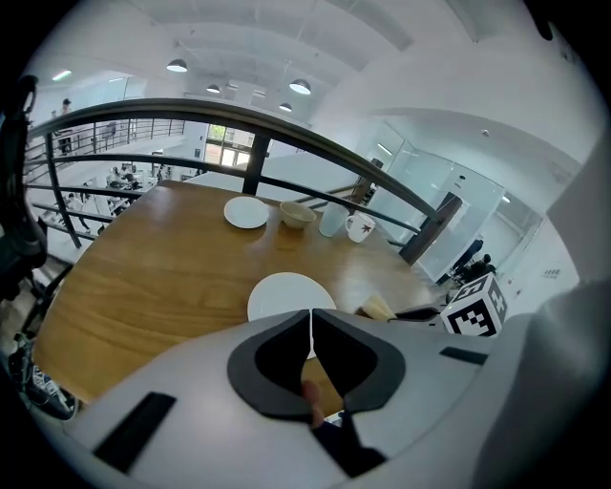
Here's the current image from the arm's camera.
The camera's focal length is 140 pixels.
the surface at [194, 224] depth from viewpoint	0.28 m
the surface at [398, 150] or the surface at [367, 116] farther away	the surface at [398, 150]
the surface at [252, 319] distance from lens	0.18 m
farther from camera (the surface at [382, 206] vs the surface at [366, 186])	the surface at [382, 206]
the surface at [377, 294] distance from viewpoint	0.34 m
